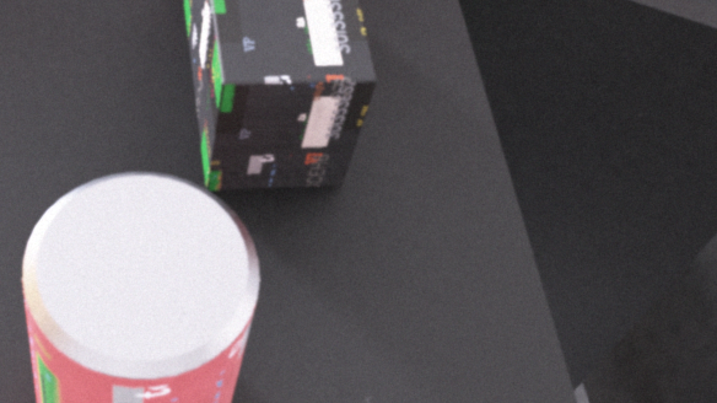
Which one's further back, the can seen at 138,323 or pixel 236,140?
pixel 236,140
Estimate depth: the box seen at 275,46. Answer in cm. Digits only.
45.5
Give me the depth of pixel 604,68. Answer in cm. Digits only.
66.5
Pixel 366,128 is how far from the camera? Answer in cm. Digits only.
54.0
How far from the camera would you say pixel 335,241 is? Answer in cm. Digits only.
50.4
